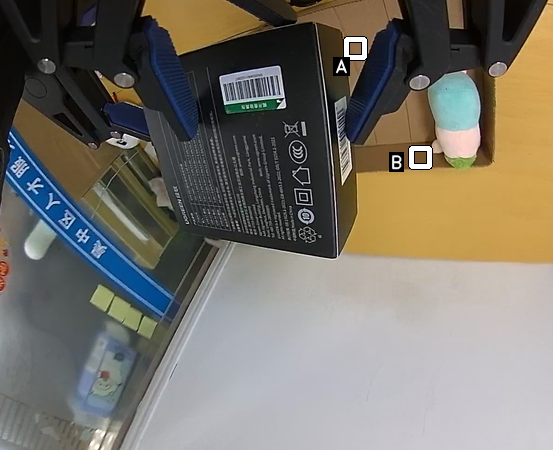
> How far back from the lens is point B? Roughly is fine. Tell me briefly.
53 cm, roughly.
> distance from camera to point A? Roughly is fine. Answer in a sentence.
It's 44 cm away.
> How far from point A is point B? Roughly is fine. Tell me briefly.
About 26 cm apart.
